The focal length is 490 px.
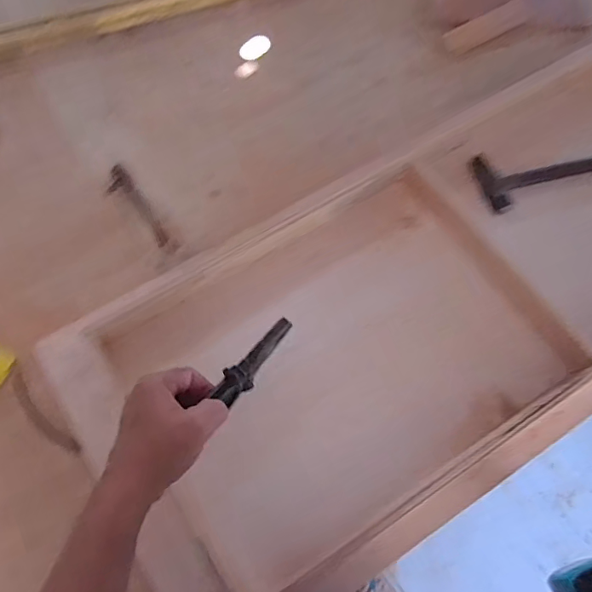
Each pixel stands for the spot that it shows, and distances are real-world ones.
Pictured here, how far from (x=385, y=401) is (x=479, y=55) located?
57.6 cm

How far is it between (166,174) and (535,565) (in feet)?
4.310

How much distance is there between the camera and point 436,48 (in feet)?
2.864

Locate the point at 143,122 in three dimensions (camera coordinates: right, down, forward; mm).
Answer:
(-238, -266, 759)

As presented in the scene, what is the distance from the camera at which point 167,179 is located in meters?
0.734

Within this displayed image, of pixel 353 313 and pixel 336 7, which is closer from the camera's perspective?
pixel 353 313

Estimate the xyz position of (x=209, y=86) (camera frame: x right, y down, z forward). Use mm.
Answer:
(-146, -340, 819)

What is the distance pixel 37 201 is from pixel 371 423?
61.6 cm

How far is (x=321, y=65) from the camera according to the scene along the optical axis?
0.860m

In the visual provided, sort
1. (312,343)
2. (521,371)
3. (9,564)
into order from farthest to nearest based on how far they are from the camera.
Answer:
(312,343), (521,371), (9,564)

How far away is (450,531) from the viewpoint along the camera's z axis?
1.321 meters

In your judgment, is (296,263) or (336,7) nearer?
(296,263)

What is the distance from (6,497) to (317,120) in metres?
0.716

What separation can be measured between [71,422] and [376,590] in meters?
1.001

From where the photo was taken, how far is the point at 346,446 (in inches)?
29.83

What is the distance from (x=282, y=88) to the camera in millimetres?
839

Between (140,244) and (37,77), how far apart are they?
37.3 cm

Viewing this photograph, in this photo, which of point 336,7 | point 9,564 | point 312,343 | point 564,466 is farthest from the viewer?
point 564,466

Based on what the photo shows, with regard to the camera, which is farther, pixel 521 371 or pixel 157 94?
pixel 157 94

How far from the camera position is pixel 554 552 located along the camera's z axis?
129.0 centimetres

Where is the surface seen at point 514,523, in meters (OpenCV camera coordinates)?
(0.576, 0.609, 1.326)

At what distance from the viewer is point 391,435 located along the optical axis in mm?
747

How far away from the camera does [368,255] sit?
739mm
